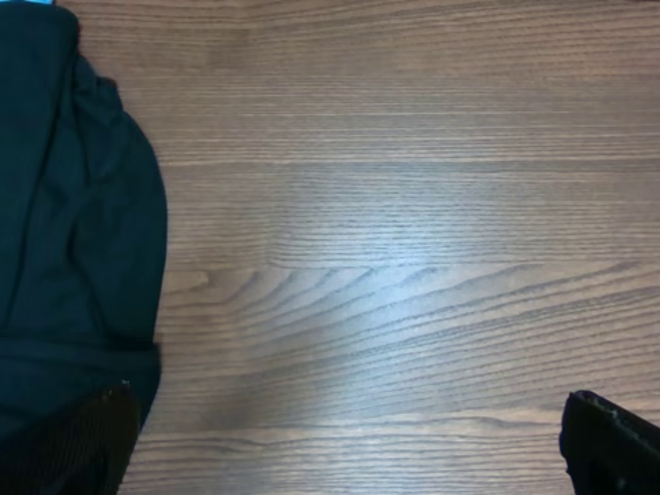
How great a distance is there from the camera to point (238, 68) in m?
0.385

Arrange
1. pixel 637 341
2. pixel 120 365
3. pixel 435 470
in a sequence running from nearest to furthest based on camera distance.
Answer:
pixel 120 365 < pixel 435 470 < pixel 637 341

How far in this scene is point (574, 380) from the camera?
370 mm

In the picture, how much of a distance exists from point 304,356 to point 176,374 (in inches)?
3.91

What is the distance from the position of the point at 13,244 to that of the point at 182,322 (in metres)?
0.128

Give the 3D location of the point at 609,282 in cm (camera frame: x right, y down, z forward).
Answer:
(24.9, 3.1, 38.3)

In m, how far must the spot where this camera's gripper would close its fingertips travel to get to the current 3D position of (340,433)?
0.282

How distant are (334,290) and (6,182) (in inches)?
9.91

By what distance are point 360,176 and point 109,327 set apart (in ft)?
0.751

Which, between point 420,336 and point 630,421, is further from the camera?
point 420,336

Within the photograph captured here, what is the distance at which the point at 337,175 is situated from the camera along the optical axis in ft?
1.244

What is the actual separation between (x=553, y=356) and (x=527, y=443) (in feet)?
0.247

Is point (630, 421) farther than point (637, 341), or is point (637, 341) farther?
point (637, 341)

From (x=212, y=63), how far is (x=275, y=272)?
0.186m

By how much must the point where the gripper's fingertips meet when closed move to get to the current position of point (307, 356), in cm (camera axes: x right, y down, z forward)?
(-2.2, 5.4, 26.4)

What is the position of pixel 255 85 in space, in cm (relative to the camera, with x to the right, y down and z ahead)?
(-6.3, -13.8, 38.4)

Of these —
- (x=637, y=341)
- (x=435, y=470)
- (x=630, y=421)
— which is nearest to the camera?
(x=630, y=421)

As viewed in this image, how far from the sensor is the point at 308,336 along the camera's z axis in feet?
1.185

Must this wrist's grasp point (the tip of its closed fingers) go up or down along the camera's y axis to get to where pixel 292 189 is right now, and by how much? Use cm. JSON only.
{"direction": "up", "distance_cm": 8.3}

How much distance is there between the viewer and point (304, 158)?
37.9 cm

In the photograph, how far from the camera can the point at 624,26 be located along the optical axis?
0.415m

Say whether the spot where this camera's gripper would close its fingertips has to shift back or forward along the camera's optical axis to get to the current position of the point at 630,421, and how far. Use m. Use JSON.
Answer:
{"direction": "back", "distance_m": 0.022}

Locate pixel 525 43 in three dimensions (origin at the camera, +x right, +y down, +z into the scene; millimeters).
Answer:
(183, -191, 406)

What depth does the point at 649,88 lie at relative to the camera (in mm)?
409

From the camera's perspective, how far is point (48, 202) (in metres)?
0.329

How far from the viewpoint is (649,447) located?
66 mm

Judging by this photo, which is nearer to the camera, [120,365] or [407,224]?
[120,365]
